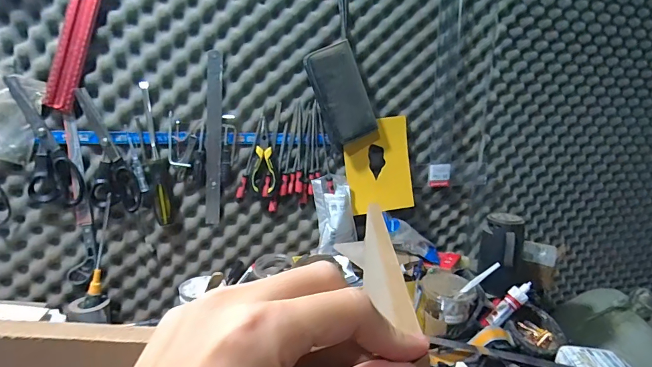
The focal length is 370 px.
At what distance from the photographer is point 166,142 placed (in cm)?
69.4

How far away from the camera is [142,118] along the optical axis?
26.70 inches

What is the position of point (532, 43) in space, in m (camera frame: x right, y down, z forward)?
(0.469, -0.317, 0.851)

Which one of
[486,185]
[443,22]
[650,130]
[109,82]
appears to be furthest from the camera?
[650,130]

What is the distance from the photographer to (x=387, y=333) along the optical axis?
150 millimetres

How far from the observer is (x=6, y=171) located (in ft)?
2.091

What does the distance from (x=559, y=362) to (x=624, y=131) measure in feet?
2.401

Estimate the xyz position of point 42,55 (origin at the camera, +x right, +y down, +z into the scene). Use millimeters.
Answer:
(-472, -212, 624)

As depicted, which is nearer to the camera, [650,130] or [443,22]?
[443,22]

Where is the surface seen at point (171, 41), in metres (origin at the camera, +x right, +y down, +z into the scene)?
(-0.277, -0.254, 0.670)

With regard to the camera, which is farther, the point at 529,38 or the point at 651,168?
the point at 651,168

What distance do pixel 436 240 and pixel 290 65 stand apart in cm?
52.1

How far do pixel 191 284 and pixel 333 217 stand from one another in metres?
0.288

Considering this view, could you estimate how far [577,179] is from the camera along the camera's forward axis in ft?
3.269

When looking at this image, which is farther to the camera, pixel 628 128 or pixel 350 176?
pixel 628 128

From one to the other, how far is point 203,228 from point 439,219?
534 millimetres

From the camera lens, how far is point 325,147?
0.777 meters

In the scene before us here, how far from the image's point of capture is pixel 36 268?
0.686 metres

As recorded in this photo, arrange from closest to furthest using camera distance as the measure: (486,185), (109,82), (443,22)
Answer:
(109,82) < (443,22) < (486,185)

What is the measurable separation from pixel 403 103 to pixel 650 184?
2.766 feet

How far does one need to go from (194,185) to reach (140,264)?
188 mm

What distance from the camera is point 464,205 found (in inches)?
35.84

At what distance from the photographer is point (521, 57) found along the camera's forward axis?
0.849 metres
